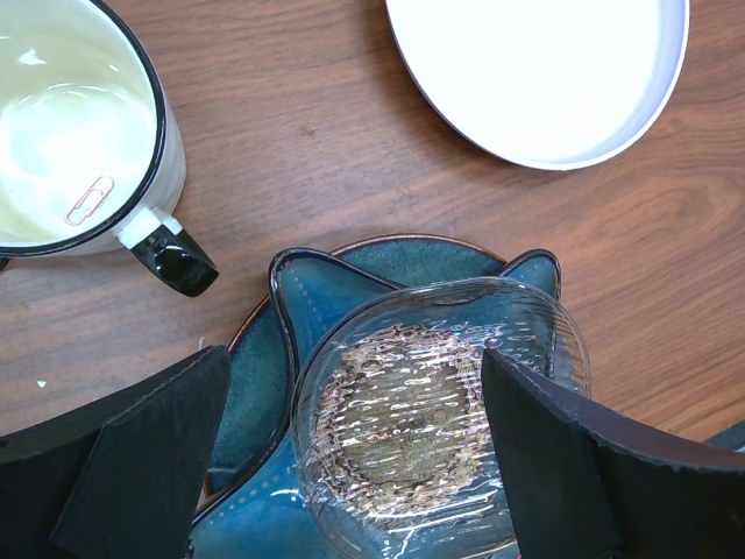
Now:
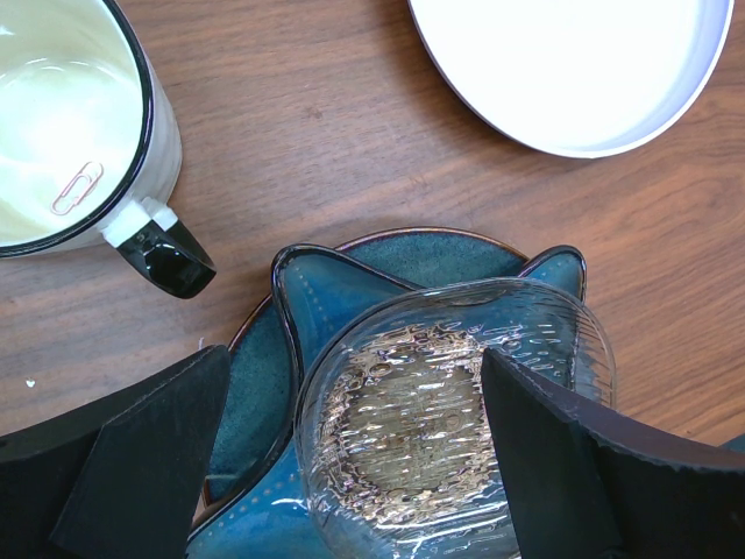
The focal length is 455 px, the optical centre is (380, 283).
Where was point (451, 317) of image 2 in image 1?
[436, 315]
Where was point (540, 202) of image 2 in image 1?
[519, 211]
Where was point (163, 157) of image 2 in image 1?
[171, 170]
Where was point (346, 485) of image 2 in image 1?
[339, 478]
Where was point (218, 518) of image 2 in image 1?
[218, 507]
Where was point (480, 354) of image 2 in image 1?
[463, 351]
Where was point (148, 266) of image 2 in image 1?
[158, 266]
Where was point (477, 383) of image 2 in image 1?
[462, 379]
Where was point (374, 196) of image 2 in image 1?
[364, 207]
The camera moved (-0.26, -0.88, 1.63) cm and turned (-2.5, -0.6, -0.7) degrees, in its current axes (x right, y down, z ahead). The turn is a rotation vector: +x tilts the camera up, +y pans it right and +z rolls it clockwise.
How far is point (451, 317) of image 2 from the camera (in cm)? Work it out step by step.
Match in image 1: (436, 315)
Lens distortion: small
Corrected for the turn = (436, 315) rotated by (2.5, 0.6, 0.7) degrees = (440, 296)
Parallax in y = 296 - 317 = -21 px
Pixels from centre = 296 - 283 = 13 px
Depth = (focal length * move down - pixels from centre * move ahead) / parallax = (455 * (-0.88) - 13 * 1.63) / (-21) = (-400.4 - 21.19) / (-21) = -421.59 / (-21) = 20.1 cm
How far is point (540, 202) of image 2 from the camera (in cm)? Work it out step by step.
Match in image 1: (519, 211)
Lens distortion: small
Corrected for the turn = (519, 211) rotated by (2.5, 0.6, 0.7) degrees = (526, 192)
Parallax in x = 526 - 540 = -14 px
Pixels from centre = 526 - 380 = 146 px
Depth = (focal length * move right - pixels from centre * move ahead) / parallax = (455 * (-0.26) - 146 * 1.63) / (-14) = (-118.3 - 237.98) / (-14) = -356.28 / (-14) = 25.4 cm
